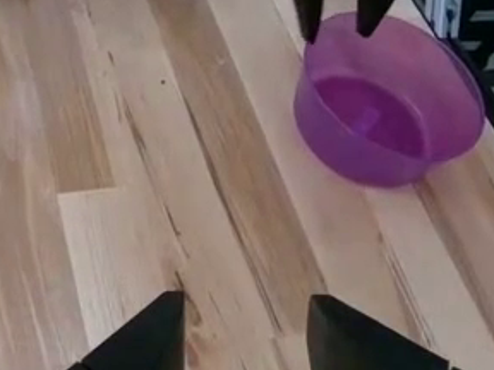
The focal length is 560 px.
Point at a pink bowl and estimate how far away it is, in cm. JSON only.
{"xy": [390, 98], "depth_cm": 39.7}
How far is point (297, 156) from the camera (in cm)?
35.1
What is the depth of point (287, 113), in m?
0.368
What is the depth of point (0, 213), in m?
0.286
